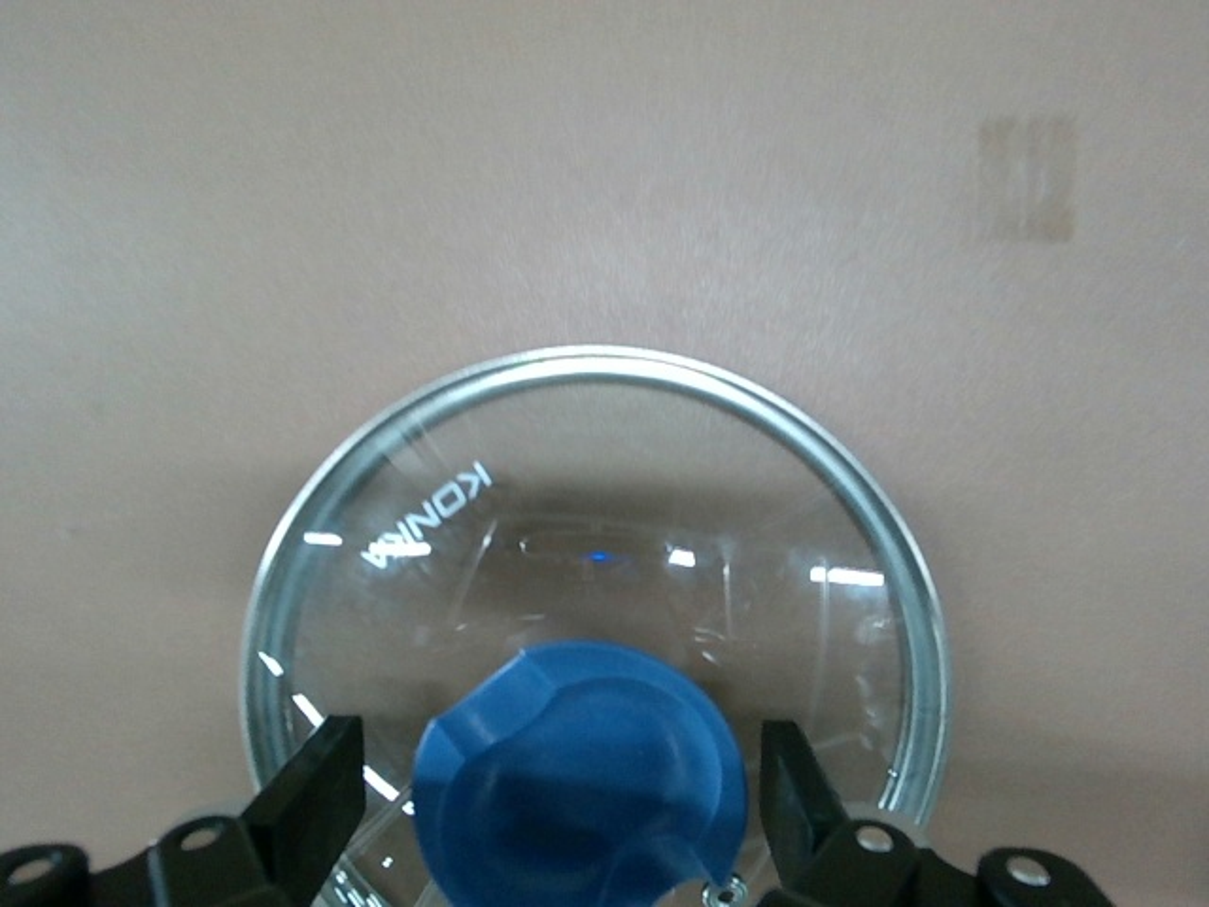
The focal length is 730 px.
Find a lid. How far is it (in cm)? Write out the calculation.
Position in the image: (635, 499)
Edges: (243, 669), (918, 555)
Apparent span = sqrt((918 - 243)^2 + (669 - 555)^2) = 685 px
Physical span: about 16.9 cm
Distance from the camera = focal length * physical span / apparent span = 730 * 16.9 / 685 = 18.0 cm
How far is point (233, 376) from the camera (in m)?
0.182
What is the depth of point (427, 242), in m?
0.179
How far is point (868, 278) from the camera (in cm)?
17.6
